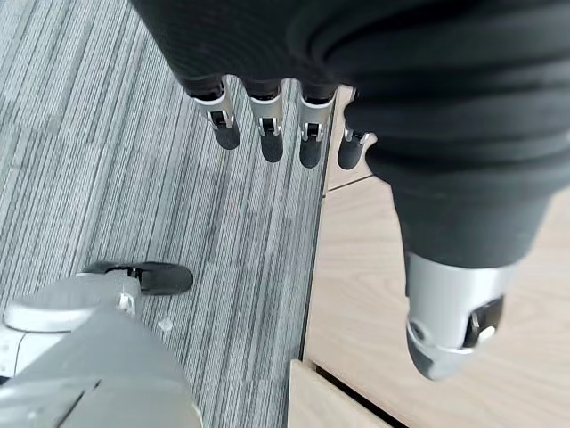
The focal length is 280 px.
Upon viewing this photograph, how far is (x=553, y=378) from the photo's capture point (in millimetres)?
287

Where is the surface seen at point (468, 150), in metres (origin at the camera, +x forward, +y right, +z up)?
(0.052, 0.033, 0.015)

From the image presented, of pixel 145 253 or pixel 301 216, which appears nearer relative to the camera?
pixel 145 253

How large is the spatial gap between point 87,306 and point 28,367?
156mm

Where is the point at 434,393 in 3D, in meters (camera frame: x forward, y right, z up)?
(0.396, 0.203, -0.233)

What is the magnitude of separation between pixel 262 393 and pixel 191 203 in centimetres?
48.0

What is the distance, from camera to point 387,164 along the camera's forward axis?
6.6 cm

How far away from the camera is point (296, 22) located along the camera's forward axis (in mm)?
58

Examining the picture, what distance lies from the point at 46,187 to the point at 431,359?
66.2 centimetres

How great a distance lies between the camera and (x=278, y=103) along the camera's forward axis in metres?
0.150

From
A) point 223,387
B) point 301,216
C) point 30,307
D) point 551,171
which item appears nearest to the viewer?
point 551,171

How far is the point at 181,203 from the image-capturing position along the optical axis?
61.6 centimetres

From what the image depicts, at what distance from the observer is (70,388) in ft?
0.437

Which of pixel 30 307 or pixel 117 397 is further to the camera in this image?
pixel 30 307

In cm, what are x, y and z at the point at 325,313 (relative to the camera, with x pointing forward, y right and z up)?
(66.7, 8.3, -20.2)

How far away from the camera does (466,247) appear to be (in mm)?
62

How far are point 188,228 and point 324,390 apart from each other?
452 mm

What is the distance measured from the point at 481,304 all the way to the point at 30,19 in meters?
0.818

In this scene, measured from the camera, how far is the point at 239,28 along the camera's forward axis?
0.209ft

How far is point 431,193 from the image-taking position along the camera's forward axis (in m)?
0.059

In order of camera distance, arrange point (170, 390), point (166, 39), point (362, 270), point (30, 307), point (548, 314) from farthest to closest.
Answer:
point (362, 270)
point (548, 314)
point (30, 307)
point (170, 390)
point (166, 39)

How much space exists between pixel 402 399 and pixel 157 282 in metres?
0.485

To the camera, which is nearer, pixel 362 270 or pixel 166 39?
pixel 166 39
